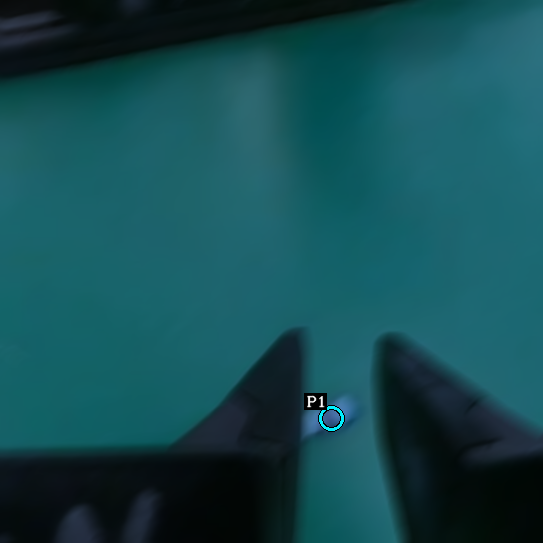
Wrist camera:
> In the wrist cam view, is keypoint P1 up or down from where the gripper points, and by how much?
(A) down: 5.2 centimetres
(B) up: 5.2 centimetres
(A) down: 5.2 centimetres
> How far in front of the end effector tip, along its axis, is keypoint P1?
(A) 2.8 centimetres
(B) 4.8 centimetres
(B) 4.8 centimetres
